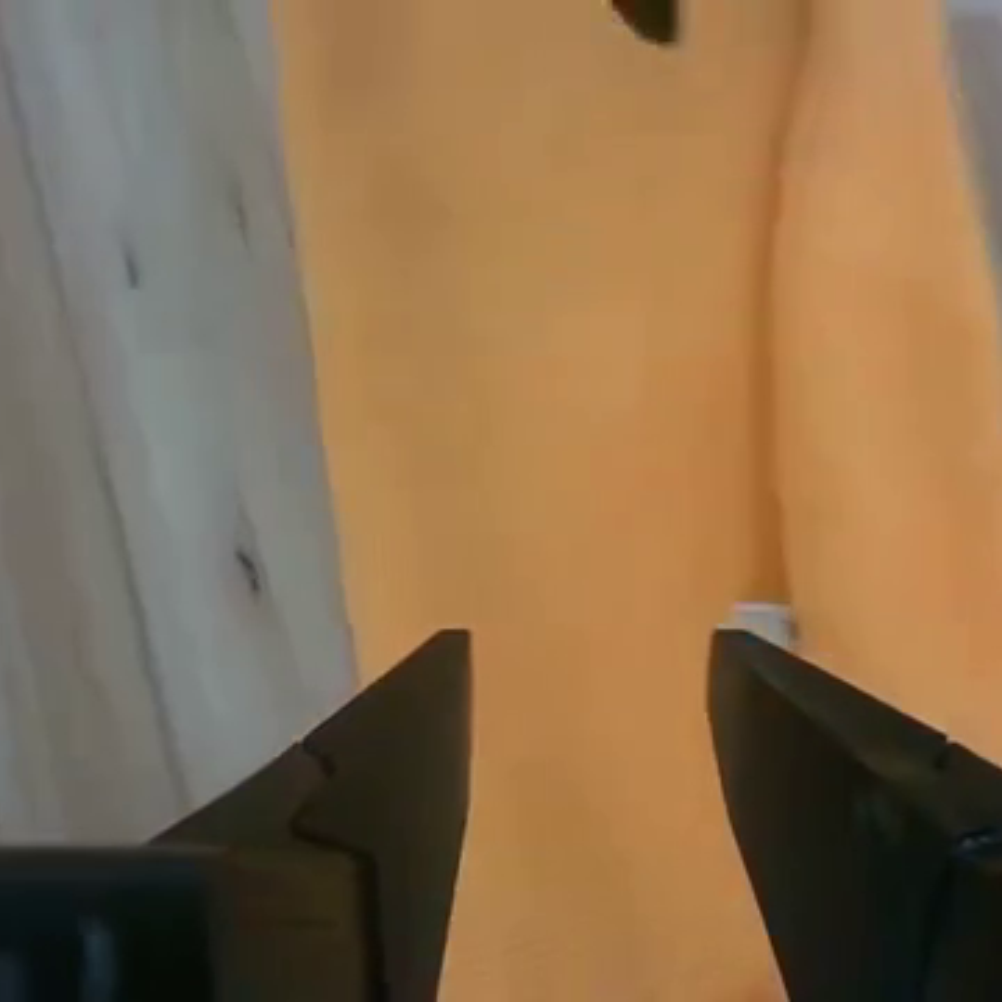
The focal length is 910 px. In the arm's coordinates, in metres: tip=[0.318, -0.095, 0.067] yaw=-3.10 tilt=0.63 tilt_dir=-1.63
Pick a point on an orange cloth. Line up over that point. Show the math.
Orange cloth: at (558, 393)
Spot straight below the gripper: (526, 699)
Error right in the image ≈ 0.008 m
Error up in the image ≈ 0.068 m
Image right, in the arm's axes = (cos(yaw), sin(yaw)) = (cos(-3.10), sin(-3.10)) = (-0.999, -0.042)
Image up, in the arm's axes = (-sin(yaw), cos(yaw)) = (0.042, -0.999)
Move = error right * image right + error up * image up = 0.008 * (-0.999, -0.042) + 0.068 * (0.042, -0.999) = (-0.005, -0.068) m
Goal = tip + move = (0.318, -0.095) + (-0.005, -0.068) = (0.313, -0.163) m
Length of the move = sqrt((-0.005)^2 + (-0.068)^2) = 0.068 m
Lined up before moving (within 0.02 m)? 0.068 >= 0.02, so no
